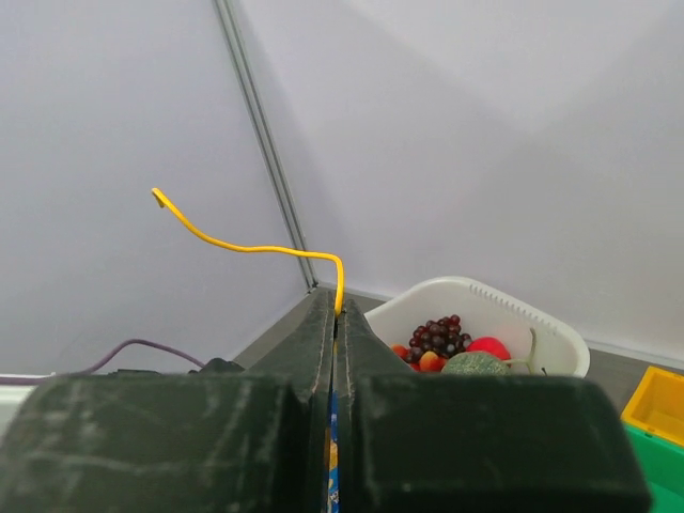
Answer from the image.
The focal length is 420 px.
camera range to point column 454, row 255 (centimeters): 89
direct distance point column 619, row 279–point column 311, row 70 (centimeters): 71
camera range to point column 416, row 36 (centimeters): 71
